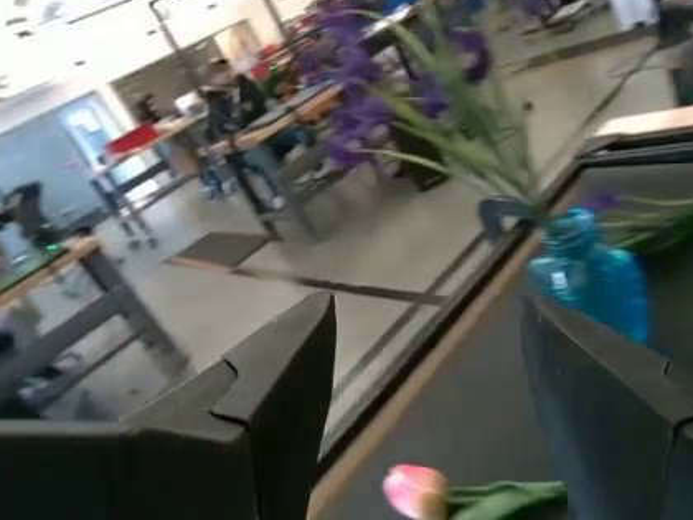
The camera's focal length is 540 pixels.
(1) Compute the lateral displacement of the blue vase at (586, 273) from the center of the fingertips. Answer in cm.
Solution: 15.1 centimetres to the right, more or less.
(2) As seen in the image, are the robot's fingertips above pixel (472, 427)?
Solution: Yes.
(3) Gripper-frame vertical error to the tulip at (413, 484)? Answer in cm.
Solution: The gripper should go 27.0 centimetres down.
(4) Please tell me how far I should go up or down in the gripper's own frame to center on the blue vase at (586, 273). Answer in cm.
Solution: Shift 12.6 centimetres down.
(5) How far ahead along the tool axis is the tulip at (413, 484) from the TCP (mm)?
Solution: About 222 millimetres along the axis.
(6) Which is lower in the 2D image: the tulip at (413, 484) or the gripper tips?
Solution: In the 2D image, the tulip at (413, 484) appears lower than the gripper tips.
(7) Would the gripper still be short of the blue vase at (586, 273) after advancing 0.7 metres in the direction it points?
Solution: no
